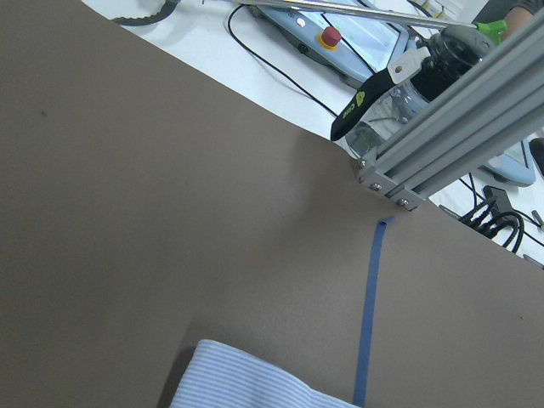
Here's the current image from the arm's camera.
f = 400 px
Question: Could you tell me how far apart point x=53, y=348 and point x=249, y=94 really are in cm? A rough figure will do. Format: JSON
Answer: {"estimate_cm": 39}

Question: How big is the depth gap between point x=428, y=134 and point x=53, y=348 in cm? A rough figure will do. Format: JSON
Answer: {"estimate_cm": 11}

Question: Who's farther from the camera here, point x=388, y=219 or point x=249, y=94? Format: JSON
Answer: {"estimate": "point x=249, y=94"}

